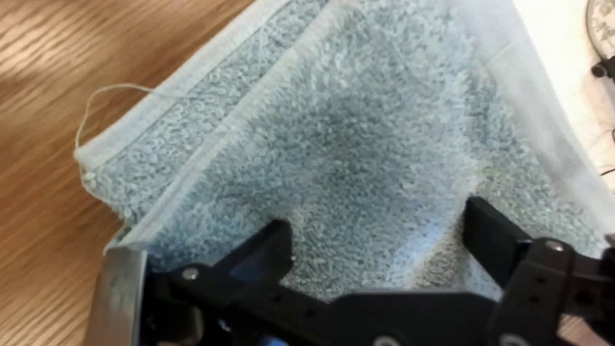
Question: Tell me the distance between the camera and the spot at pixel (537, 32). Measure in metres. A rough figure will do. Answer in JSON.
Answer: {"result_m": 0.16}

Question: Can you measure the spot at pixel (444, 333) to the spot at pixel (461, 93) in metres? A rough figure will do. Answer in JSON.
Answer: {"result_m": 0.11}

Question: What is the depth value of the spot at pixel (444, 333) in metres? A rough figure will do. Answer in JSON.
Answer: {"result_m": 0.08}

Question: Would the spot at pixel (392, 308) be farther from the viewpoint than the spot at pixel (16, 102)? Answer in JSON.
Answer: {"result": false}

